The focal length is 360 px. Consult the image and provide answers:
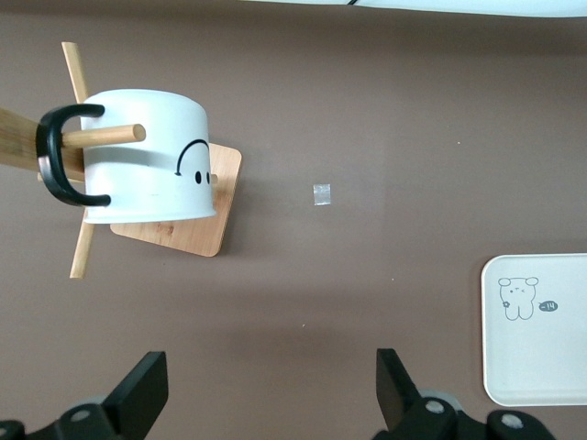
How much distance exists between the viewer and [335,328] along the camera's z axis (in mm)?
518

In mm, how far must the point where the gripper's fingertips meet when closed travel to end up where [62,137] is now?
171

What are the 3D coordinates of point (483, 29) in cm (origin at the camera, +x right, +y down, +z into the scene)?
(27.9, -28.9, 52.3)

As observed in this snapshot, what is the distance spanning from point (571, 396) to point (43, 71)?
911mm

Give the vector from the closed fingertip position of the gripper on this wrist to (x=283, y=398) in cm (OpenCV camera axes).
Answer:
(-0.8, 19.2, 35.2)

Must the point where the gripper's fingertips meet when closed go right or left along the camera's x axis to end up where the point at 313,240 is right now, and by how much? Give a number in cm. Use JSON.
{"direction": "right", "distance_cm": 3.5}

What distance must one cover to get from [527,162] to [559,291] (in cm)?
19.6

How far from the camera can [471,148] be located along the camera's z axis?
0.523 meters

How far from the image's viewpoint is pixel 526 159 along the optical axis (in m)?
0.523

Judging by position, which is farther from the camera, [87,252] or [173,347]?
[173,347]

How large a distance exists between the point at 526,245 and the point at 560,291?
0.084 metres

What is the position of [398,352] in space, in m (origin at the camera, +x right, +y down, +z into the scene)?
(0.150, 0.188, 0.519)

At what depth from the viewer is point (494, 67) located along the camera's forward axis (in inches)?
20.62

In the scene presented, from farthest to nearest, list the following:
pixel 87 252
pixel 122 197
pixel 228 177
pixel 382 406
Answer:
pixel 228 177 → pixel 87 252 → pixel 122 197 → pixel 382 406

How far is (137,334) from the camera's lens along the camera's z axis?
51.6cm

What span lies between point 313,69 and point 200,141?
327 millimetres

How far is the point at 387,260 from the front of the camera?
0.520 meters

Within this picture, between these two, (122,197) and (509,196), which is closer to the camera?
(122,197)

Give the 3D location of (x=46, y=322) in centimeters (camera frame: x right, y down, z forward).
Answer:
(-36.6, 14.4, 51.5)

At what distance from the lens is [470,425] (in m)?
0.102

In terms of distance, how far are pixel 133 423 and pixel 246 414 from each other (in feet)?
1.475

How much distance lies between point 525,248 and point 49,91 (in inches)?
29.13

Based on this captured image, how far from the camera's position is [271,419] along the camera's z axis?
1.693 ft

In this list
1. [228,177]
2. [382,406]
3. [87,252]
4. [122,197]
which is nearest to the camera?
[382,406]

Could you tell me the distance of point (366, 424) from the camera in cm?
51.7

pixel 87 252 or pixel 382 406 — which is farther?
pixel 87 252

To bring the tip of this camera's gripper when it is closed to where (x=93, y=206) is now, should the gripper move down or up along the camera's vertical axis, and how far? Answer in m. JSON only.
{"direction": "up", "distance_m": 0.073}
